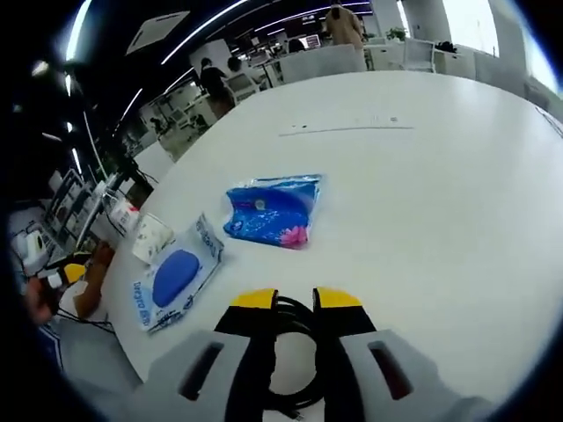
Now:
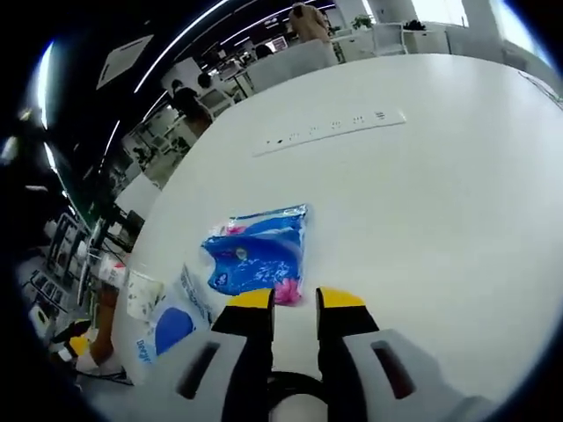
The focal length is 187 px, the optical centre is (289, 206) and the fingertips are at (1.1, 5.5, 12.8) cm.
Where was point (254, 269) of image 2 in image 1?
[269, 218]
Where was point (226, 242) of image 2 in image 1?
[248, 193]
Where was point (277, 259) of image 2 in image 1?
[291, 211]
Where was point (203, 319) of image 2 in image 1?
[213, 257]
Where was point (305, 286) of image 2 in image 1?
[312, 235]
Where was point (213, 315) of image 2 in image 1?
[224, 254]
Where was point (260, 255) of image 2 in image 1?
[277, 206]
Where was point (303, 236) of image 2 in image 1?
[317, 195]
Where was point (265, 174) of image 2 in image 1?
[287, 150]
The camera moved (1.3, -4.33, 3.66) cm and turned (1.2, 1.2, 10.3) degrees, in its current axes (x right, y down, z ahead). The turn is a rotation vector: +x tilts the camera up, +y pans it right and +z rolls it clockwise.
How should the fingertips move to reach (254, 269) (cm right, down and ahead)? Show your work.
Same point in image 1: (269, 218)
Lens distortion: too large to triangulate
Depth by eye ≈ 19.5 cm
Right of the camera ≈ -3.8 cm
Down from the camera ≈ 7.0 cm
From the fingertips = (right, down, depth) - fingertips = (-3.8, 7.0, 19.5) - (1.1, 5.5, 12.8) = (-4.9, 1.5, 6.7) cm
Would the fingertips close on that exact spot? no
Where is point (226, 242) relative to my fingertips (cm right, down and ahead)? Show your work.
Same point in image 1: (248, 193)
Lens distortion: small
With the camera's turn undone = (248, 193) rotated by (-1.2, -1.2, -10.3) degrees = (243, 205)
Parallax in y = 205 - 242 = -37 px
Pixels from centre = 205 - 206 = -1 px
Depth = (focal length × move down - pixels from centre × move ahead) / parallax = (187 × (-4.33) - (-1) × 3.66) / (-37) = (-809.71 - (-3.66)) / (-37) = -806.05 / (-37) = 21.8 cm
Right of the camera ≈ -7.8 cm
Down from the camera ≈ 4.5 cm
From the fingertips = (right, down, depth) - fingertips = (-7.8, 4.5, 21.8) - (1.1, 5.5, 12.8) = (-8.9, -1.0, 9.0) cm
Would the fingertips close on that exact spot? no
